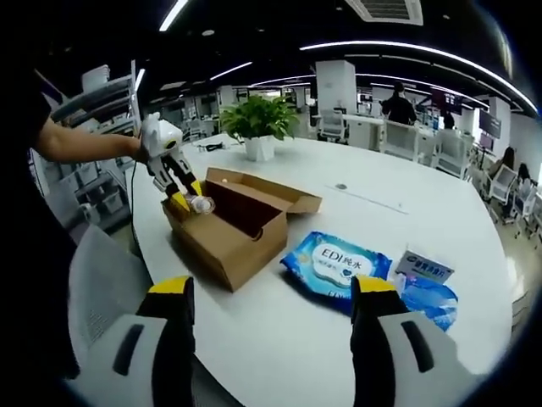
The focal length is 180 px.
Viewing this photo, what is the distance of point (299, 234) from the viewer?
40.5cm

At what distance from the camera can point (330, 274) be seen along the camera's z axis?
10.26 inches

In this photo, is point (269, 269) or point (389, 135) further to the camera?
point (389, 135)

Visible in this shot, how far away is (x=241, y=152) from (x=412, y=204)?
0.972 meters

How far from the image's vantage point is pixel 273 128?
0.750 m

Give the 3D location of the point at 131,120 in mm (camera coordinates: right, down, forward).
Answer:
(-1703, -979, 1501)

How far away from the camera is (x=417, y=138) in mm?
1335

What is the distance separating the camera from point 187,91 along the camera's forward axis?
510.9 centimetres

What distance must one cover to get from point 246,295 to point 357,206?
38.5cm

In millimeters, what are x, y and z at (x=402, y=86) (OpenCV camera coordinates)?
(1927, -1687, 1679)

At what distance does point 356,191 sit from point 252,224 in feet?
1.210

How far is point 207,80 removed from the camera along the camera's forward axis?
5.062 m

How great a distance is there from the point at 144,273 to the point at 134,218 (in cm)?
31.7

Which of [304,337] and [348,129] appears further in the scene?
[348,129]

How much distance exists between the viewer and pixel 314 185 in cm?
61.3

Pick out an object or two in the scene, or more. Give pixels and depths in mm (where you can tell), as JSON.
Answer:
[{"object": "white carton", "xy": [427, 267]}, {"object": "blue wipes pack", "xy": [337, 264], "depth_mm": 274}, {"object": "smaller blue pack", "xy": [430, 295]}, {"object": "potted plant", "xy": [259, 126], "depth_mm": 757}, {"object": "white round table", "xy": [279, 348], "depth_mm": 192}, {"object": "bottle", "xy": [201, 204], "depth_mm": 319}]

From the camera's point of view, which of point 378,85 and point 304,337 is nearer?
point 304,337

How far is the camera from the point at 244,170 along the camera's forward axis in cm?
80.9
